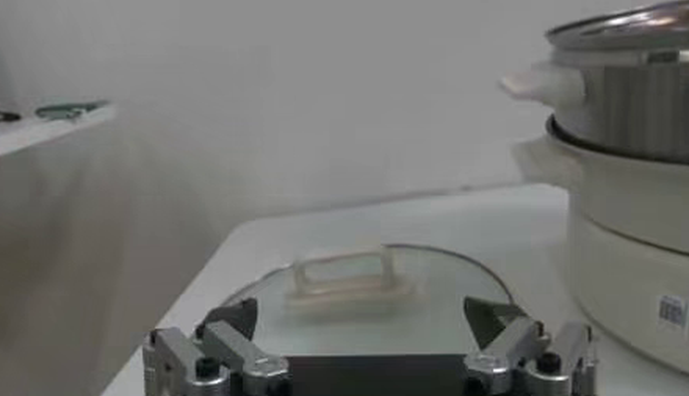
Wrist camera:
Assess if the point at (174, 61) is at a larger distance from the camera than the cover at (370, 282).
yes

